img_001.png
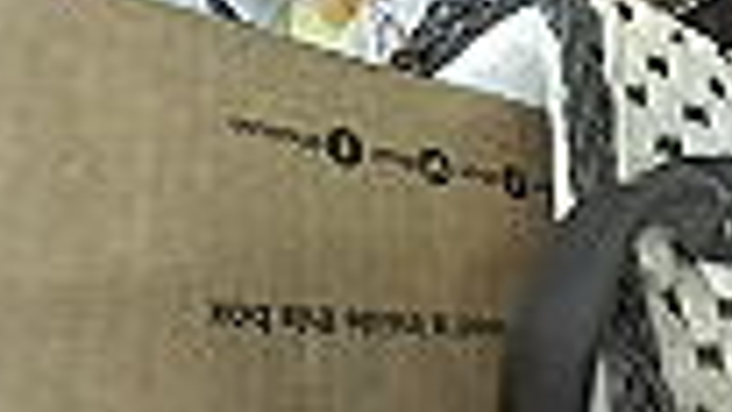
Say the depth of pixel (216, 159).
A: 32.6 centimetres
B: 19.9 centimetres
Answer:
B
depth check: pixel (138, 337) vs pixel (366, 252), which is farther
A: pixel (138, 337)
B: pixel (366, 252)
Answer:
B
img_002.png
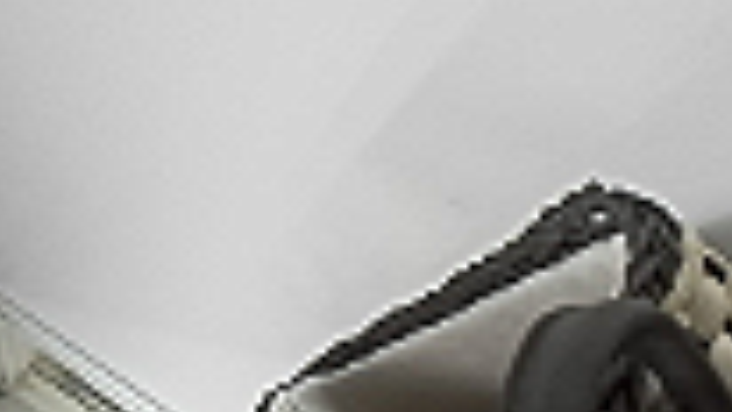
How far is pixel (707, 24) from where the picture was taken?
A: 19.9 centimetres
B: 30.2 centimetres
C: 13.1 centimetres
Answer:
B
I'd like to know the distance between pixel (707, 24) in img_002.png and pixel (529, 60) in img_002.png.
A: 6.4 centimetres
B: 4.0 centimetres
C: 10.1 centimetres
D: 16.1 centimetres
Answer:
C
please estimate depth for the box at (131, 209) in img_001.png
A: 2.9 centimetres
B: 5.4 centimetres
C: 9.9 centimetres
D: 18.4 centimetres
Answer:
D
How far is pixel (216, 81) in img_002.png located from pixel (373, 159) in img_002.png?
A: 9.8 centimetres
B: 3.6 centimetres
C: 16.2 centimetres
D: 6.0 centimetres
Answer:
C
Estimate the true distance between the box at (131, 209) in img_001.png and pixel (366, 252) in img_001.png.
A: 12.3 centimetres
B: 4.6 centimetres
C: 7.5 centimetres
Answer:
C
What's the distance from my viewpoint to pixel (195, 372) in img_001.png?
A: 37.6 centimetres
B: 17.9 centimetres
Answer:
B
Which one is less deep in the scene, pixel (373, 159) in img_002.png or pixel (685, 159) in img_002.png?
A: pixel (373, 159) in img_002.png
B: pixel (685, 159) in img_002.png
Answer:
B
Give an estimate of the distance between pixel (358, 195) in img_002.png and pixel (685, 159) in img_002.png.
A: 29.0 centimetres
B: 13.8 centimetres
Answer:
A
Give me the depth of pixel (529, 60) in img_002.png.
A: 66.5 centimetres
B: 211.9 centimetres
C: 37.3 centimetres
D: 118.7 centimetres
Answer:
C
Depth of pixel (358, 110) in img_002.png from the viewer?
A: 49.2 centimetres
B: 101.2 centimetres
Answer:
A
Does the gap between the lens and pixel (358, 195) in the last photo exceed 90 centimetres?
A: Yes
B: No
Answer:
B
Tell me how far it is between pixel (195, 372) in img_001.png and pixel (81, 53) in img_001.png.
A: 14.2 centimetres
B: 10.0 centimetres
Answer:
B
